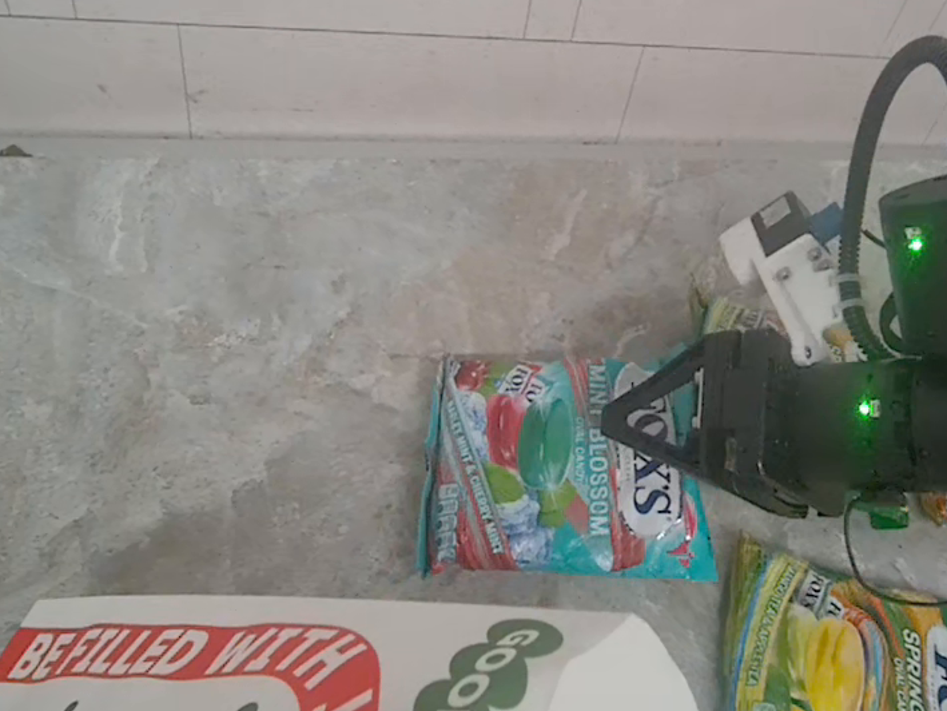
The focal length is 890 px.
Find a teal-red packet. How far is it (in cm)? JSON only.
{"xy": [540, 497], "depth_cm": 47.9}
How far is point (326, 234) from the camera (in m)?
0.597
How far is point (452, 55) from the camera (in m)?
0.658
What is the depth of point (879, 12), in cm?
71.9
